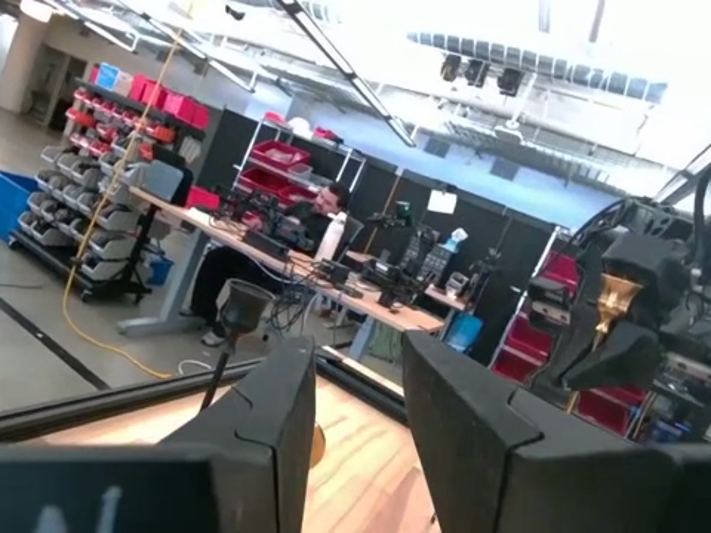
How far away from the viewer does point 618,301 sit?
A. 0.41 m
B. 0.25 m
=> A.
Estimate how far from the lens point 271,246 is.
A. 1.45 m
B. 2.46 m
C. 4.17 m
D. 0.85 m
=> B.
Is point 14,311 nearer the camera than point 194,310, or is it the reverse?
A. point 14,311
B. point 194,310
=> A.
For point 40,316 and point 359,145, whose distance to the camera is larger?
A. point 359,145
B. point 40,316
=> A.
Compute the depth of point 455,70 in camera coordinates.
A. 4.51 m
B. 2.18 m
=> A.
